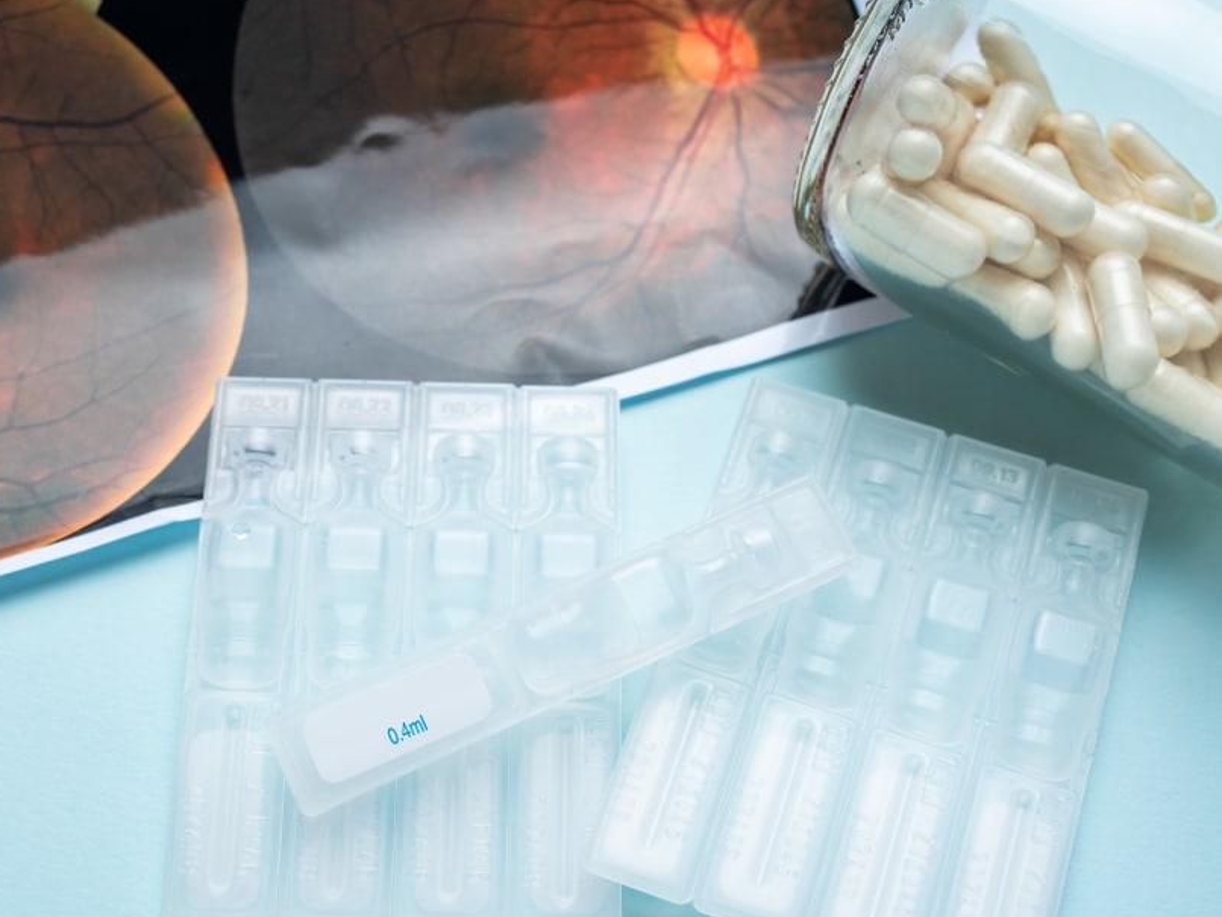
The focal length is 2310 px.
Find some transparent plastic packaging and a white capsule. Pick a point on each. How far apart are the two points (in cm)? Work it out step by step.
Transparent plastic packaging: pixel (561, 647), depth ≈ 29.7 cm
White capsule: pixel (1025, 188), depth ≈ 28.4 cm
Difference in the image plane ≈ 8.1 cm
Depth difference = 29.7 - 28.4 = 1.3 cm
Distance = sqrt(difference in the image plane^2 + depth difference^2) = sqrt(8.1^2 + 1.3^2) = 8.2 cm
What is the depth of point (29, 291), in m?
0.321
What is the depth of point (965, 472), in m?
0.312
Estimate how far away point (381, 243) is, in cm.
32.7
